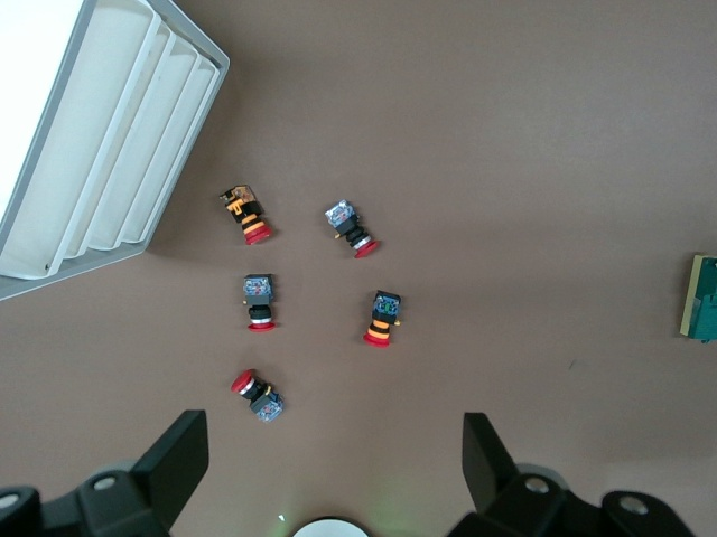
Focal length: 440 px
the point at column 429, row 454 depth estimate (mm) = 685
camera range to the point at column 219, row 92 (mm) = 569
the point at column 431, row 167 camera distance (mm) = 595
Euclidean the point at column 163, row 212–the point at column 491, row 36 (mm) = 500
viewer distance to the point at column 666, row 184 (mm) = 606
the point at column 491, row 36 camera range (mm) = 562
direct distance the point at column 429, row 454–the point at column 219, row 92 (mm) = 615
the point at column 163, row 212 z-depth (mm) = 599
